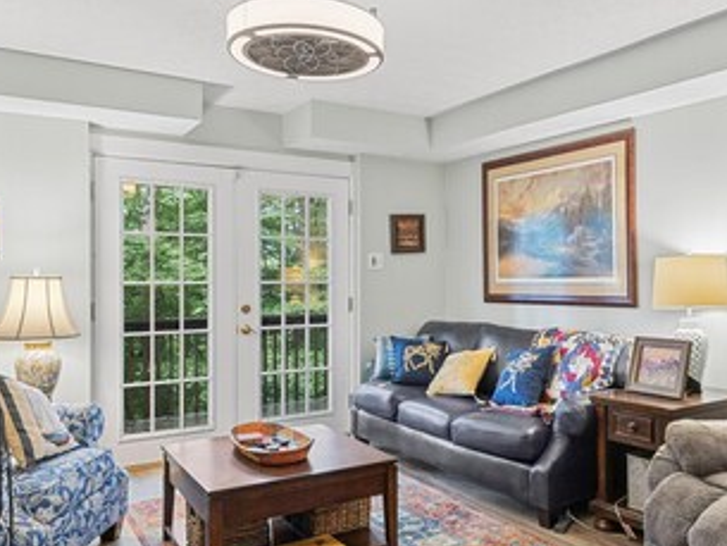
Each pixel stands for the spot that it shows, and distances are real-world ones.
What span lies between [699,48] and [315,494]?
2522 mm

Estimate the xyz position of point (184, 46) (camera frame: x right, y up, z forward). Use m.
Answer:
(-0.84, 1.08, 3.44)

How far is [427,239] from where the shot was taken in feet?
17.6

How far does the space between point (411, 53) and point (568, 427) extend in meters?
1.97

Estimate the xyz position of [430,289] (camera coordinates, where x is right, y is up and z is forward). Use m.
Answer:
(0.54, -0.13, 5.39)

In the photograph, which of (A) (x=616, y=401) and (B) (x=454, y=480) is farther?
(B) (x=454, y=480)

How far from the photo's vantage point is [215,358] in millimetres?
4642

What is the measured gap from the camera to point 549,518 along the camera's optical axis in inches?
123

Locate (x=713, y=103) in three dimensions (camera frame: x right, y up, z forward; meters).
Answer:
(1.79, 0.86, 3.41)

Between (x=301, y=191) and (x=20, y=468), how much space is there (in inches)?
106

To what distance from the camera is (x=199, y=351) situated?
15.1ft

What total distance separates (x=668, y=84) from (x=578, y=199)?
1118 millimetres

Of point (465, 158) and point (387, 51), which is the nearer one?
point (387, 51)

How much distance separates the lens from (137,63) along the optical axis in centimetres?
371

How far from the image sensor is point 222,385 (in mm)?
4656

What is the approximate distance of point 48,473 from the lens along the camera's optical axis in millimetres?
2751

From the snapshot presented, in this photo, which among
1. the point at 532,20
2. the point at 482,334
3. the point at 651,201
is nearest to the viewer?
the point at 532,20

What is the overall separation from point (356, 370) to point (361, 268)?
0.75 metres

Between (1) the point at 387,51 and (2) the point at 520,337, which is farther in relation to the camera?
(2) the point at 520,337

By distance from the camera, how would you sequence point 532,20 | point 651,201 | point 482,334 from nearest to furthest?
point 532,20 < point 651,201 < point 482,334

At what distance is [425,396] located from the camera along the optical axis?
13.8ft

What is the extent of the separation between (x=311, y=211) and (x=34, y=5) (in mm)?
2339

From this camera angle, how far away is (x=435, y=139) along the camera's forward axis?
4.85 meters
